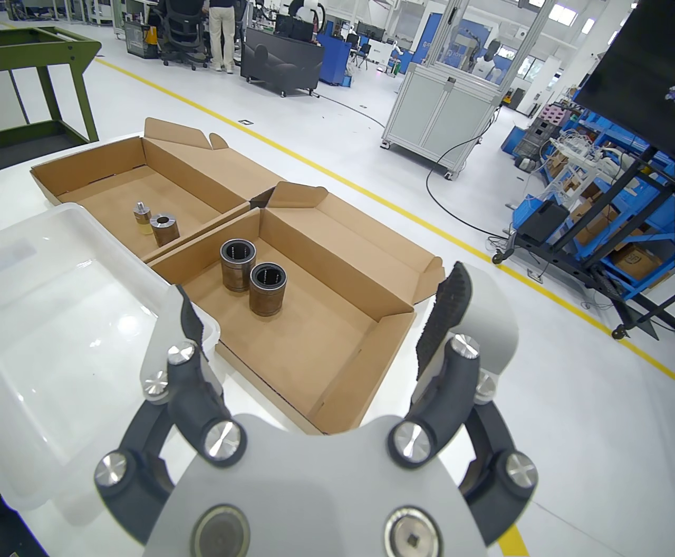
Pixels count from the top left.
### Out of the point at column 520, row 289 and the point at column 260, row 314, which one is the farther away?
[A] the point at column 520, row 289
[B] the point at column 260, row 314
[A]

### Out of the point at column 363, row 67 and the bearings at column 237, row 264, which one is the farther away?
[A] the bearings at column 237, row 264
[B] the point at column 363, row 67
[B]

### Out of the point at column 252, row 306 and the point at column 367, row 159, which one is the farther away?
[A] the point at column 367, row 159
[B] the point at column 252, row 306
[A]

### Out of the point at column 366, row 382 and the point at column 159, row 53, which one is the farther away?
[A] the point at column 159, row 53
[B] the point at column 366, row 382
[A]

